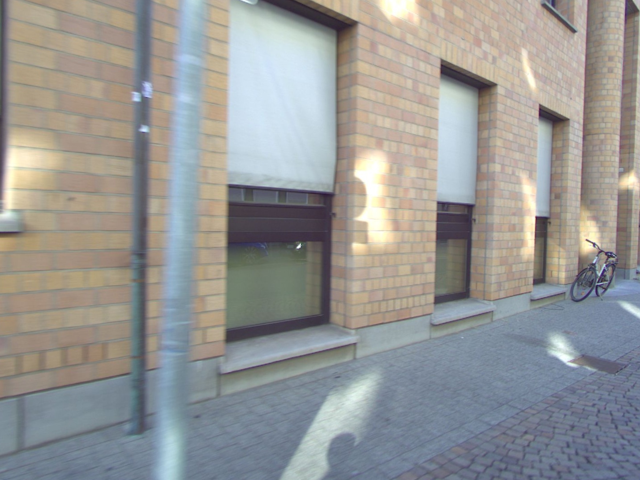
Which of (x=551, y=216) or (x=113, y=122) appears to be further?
(x=551, y=216)

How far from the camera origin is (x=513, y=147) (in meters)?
6.93

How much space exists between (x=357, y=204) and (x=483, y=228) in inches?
117

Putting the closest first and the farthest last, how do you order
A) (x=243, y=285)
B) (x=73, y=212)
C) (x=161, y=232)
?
(x=73, y=212), (x=161, y=232), (x=243, y=285)

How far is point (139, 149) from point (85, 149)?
1.13 ft

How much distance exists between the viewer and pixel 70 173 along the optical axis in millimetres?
2955

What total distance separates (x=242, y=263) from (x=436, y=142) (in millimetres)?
2870

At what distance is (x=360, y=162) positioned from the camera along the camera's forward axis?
15.5 feet

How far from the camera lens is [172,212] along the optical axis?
3.41 meters

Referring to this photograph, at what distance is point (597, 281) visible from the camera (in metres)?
8.89

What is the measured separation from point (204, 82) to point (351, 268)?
10.9ft

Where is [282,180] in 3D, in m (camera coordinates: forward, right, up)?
(4.42, -0.37, 0.57)

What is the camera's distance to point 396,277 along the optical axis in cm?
516

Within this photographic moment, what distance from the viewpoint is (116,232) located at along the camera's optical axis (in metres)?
3.16

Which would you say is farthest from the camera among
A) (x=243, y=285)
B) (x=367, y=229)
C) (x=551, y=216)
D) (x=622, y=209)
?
(x=622, y=209)

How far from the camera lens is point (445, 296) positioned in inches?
253

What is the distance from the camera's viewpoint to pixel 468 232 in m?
6.90

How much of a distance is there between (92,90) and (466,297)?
18.6 ft

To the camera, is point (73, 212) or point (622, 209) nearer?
point (73, 212)

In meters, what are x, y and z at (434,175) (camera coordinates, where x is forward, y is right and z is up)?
(5.56, 1.44, 0.78)

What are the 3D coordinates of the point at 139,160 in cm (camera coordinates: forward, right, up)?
(304, -123, 52)

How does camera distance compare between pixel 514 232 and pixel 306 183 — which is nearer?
pixel 306 183

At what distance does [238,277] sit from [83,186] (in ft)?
5.86
